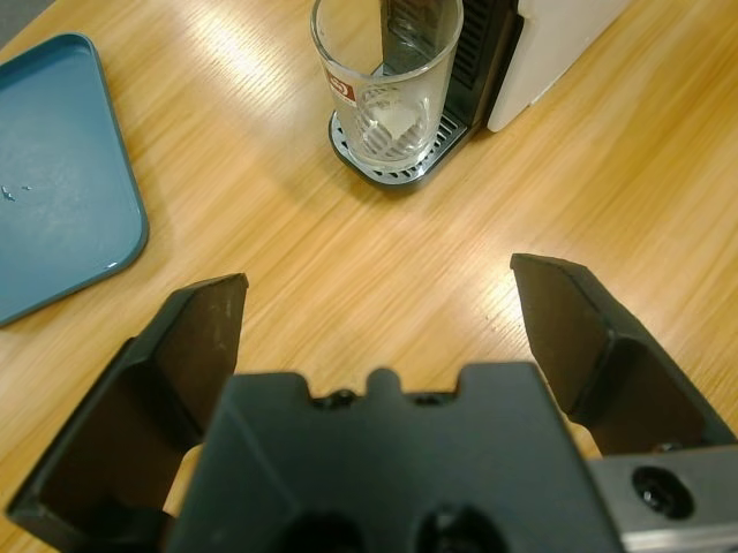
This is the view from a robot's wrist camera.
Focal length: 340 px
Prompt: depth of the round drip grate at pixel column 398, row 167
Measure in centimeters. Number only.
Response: 23.2

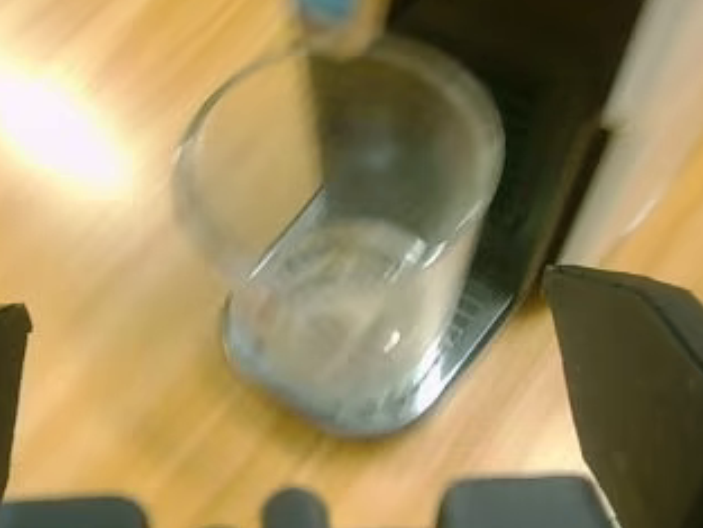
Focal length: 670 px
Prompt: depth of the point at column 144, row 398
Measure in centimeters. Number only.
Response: 24.0

